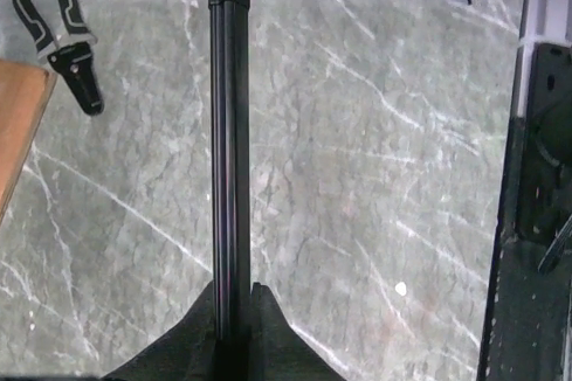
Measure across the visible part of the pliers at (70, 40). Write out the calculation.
Actual span ≈ 5.3 cm
Edges: (38, 56), (89, 31)
Span in pixels = √((89 − 38)² + (56 − 31)²) = 57 px
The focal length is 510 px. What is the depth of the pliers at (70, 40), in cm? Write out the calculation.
Distance from the camera = focal length × actual span / span in pixels = 510 × 5.3 / 57 = 47.4 cm
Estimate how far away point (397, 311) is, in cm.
42.0
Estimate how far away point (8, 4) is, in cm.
48.8
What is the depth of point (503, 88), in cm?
47.8
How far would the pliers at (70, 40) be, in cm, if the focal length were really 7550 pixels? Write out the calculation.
Distance from the camera = focal length × actual span / span in pixels = 7550 × 5.3 / 57 = 702.0 cm
